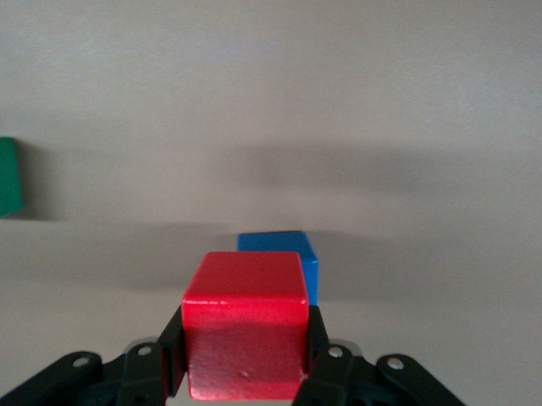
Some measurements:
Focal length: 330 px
> What is the depth value of the blue block seen at (281, 241) (millimetres)?
227
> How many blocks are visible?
Three blocks
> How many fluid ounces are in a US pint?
There are 16 US fluid ounces in a US pint.
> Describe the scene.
A black gripper at the bottom of the view has a red block between its fingers. A blue block sits just behind it, and part of a green block shows at the left edge. The surface is plain and light grey, with soft shadows across it.
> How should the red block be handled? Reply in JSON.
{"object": "red block", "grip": "hold it by two opposite flat sides", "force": "firm but moderate", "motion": "lift straight up before moving sideways", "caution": "avoid bumping the blue block behind it"}
